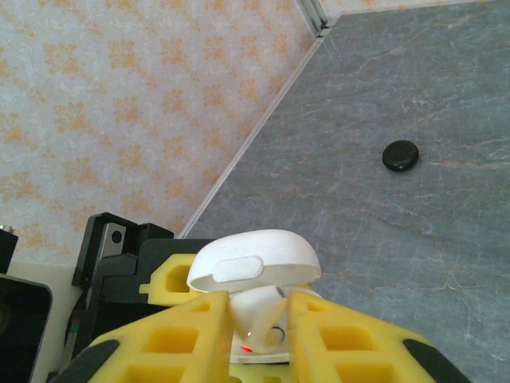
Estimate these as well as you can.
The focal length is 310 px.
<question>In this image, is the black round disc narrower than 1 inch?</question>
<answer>Nope</answer>
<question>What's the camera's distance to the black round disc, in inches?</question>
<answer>17.5 inches from the camera.</answer>
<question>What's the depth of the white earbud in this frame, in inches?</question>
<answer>The depth is 3.6 inches.</answer>
